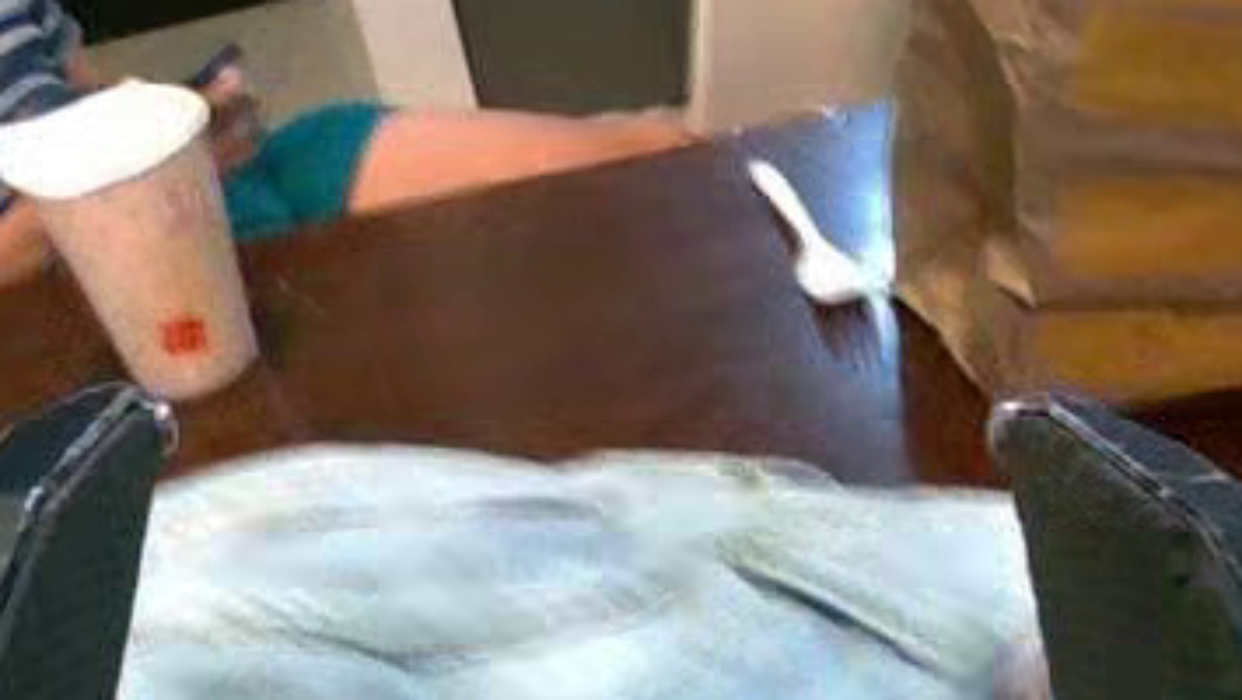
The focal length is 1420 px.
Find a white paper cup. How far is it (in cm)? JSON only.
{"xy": [120, 173], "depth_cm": 57.4}
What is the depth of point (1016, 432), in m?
0.112
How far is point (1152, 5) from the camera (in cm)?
38.0
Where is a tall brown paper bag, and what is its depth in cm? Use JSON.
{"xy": [1240, 78], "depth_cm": 38.6}
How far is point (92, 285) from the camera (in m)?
0.607
